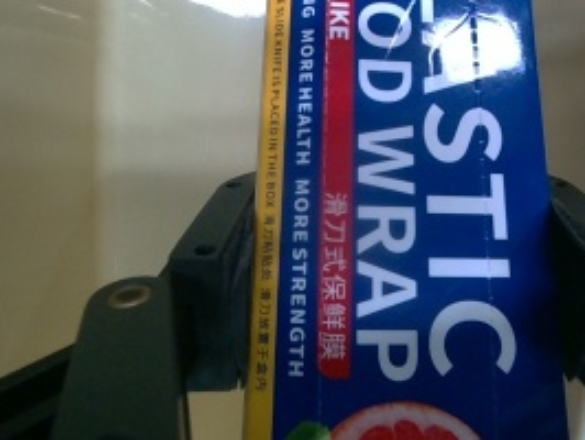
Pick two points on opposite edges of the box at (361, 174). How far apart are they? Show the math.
Actual span: about 5.2 cm
Edge pixels: (260, 174), (544, 174)
Span in the image = 544 - 260 = 284 px
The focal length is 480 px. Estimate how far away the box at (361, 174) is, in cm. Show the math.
Distance from the camera = focal length * actual span / span in the image = 480 * 5.2 / 284 = 8.8 cm
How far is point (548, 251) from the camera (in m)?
0.085
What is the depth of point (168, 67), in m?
0.219
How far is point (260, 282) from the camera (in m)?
0.081
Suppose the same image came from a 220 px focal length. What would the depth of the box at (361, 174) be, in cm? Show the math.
Distance from the camera = focal length * actual span / span in the image = 220 * 5.2 / 284 = 4.0 cm
